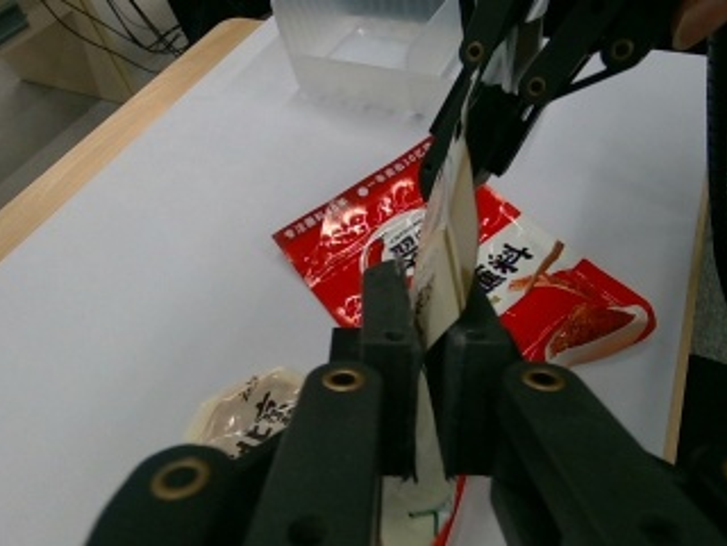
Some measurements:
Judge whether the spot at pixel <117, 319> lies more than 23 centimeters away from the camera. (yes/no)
yes

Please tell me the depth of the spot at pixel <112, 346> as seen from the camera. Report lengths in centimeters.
34.5 centimeters

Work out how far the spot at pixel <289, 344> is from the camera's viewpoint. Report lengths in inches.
12.9 inches

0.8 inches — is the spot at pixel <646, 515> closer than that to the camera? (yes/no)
no

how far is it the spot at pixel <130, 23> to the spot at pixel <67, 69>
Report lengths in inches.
10.2 inches

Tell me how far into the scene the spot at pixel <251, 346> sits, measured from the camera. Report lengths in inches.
13.1 inches

